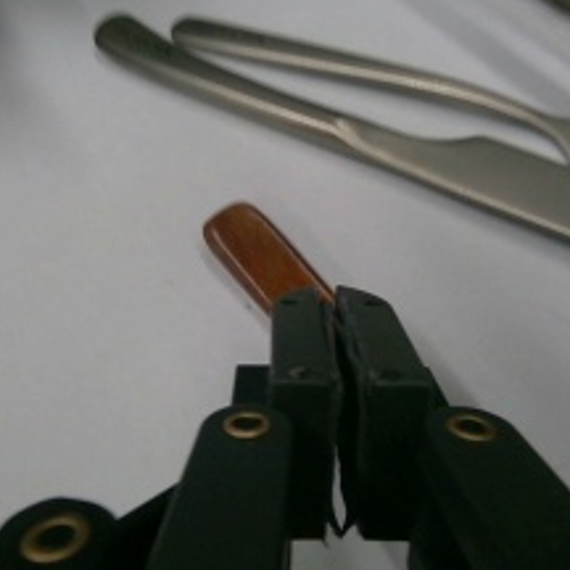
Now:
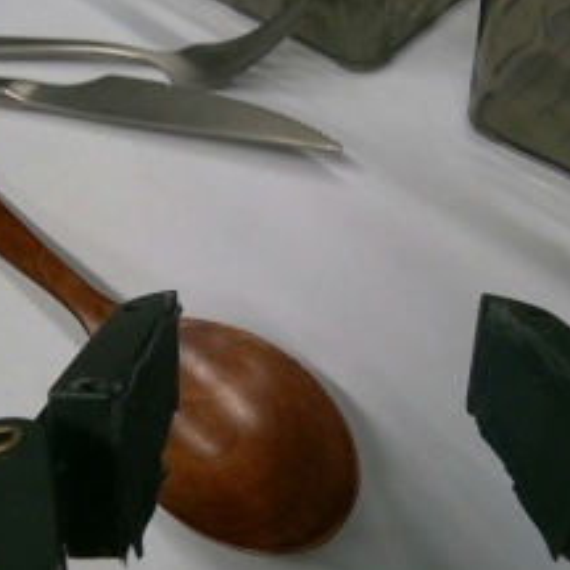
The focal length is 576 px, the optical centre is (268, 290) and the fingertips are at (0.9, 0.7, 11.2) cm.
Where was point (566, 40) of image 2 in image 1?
out of view
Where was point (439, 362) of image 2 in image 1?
out of view
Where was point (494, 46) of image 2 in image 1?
out of view
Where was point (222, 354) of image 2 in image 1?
out of view
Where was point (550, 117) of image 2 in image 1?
out of view
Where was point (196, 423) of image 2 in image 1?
out of view
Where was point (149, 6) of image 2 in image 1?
[513, 38]
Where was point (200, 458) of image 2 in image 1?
out of view
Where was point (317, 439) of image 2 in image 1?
out of view
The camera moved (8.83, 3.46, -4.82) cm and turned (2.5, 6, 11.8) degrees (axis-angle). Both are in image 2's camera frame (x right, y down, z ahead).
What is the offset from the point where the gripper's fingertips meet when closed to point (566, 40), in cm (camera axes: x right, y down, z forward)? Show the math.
Match in image 1: out of view, so can't triangulate
Estimated depth ~ 12.7 cm
Right of the camera = (x - centre x) * depth / focal length = (566 - 268) * 12.7 / 576 = 6.6 cm
Down from the camera = (y - centre y) * depth / focal length = (40 - 290) * 12.7 / 576 = -5.5 cm
Offset = (right, down, depth) - fingertips = (6.6, -5.5, 12.7) - (0.9, 0.7, 11.2) = (5.7, -6.2, 1.5) cm
Would closing now pinch that exact spot? no
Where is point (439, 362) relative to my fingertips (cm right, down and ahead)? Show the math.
Match in image 1: out of view, so can't triangulate
Estimated depth ~ 13.0 cm
Right of the camera = (x - centre x) * depth / focal length = (439 - 268) * 13.0 / 576 = 3.9 cm
Down from the camera = (y - centre y) * depth / focal length = (362 - 290) * 13.0 / 576 = 1.6 cm
Offset = (right, down, depth) - fingertips = (3.9, 1.6, 13.0) - (0.9, 0.7, 11.2) = (3.0, 0.9, 1.8) cm
Would closing now pinch that exact spot? maybe
